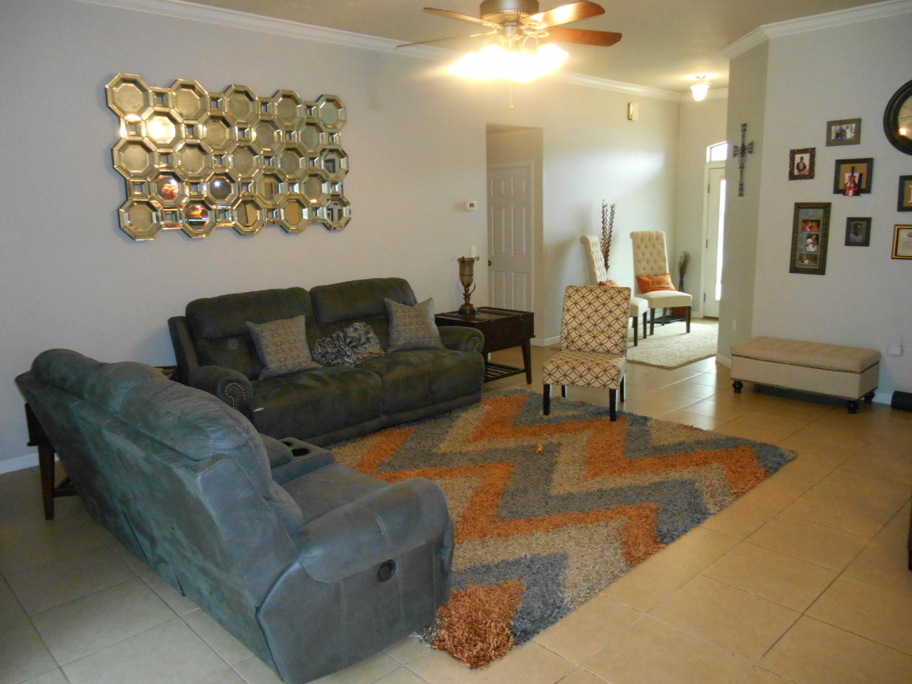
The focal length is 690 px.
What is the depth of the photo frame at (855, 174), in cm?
525.6
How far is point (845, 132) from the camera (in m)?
5.370
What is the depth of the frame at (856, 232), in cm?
544.3
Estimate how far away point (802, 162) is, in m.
5.621
